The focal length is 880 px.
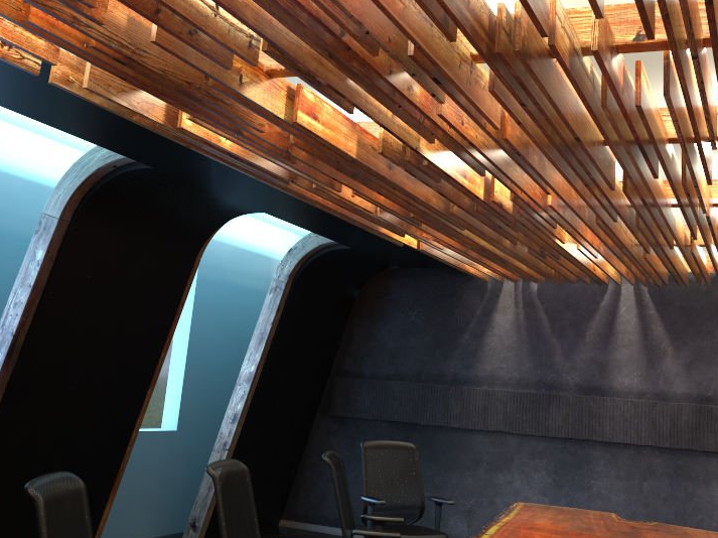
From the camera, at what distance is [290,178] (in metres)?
5.73

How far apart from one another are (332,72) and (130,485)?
21.1ft

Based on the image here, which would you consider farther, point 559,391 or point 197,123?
point 559,391

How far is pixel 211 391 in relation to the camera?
33.8 feet

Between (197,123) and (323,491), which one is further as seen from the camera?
(323,491)

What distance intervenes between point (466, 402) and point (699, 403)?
2467 mm

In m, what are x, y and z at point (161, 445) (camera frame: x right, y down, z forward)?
(-2.03, 1.80, 9.51)

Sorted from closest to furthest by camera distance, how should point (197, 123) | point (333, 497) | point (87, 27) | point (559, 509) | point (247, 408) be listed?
point (87, 27), point (197, 123), point (559, 509), point (247, 408), point (333, 497)

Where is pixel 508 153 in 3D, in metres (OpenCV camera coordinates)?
(0.79, -0.61, 4.61)

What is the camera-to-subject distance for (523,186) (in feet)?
17.7

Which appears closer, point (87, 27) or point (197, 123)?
point (87, 27)

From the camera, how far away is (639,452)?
30.2 ft

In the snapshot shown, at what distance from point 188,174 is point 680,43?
402 cm

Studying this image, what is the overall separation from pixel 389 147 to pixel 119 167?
2403 mm

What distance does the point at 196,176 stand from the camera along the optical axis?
21.0ft

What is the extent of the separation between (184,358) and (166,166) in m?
4.06

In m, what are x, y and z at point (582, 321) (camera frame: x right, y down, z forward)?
(2.43, 0.57, 9.63)

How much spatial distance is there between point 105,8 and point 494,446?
24.8ft

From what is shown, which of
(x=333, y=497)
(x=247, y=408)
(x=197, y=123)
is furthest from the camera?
(x=333, y=497)

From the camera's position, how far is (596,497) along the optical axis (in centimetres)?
933

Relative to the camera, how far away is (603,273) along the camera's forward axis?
30.2ft

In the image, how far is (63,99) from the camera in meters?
4.76

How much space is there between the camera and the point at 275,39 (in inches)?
131
